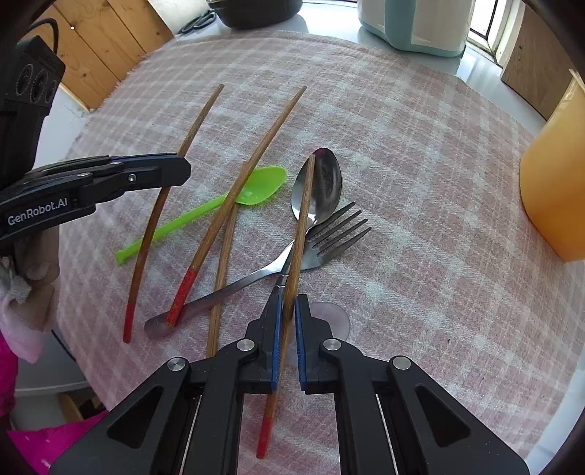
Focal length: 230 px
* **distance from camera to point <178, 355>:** 14.2 centimetres
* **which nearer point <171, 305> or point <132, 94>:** point <171, 305>
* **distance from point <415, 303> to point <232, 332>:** 12.1 centimetres
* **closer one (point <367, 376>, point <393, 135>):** point <367, 376>
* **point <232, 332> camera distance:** 13.9 centimetres
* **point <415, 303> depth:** 12.3 centimetres
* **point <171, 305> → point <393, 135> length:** 22.0 centimetres
